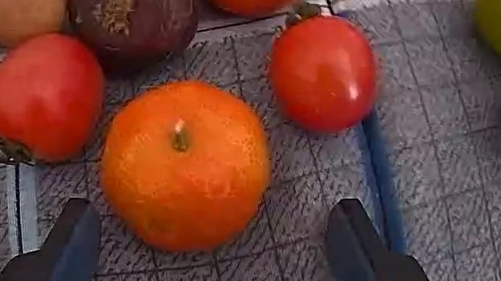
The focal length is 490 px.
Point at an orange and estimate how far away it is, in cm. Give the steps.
Pixel: (186, 151)
Opposite edges: (100, 165), (269, 165)
Size in pixels = 269 - 100 = 169 px
Actual size ≈ 3.9 cm
Distance = focal length × actual size / size in pixels = 490 × 3.9 / 169 = 11.3 cm
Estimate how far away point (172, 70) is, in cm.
15.0
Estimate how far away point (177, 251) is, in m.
0.115
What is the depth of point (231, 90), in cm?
14.7
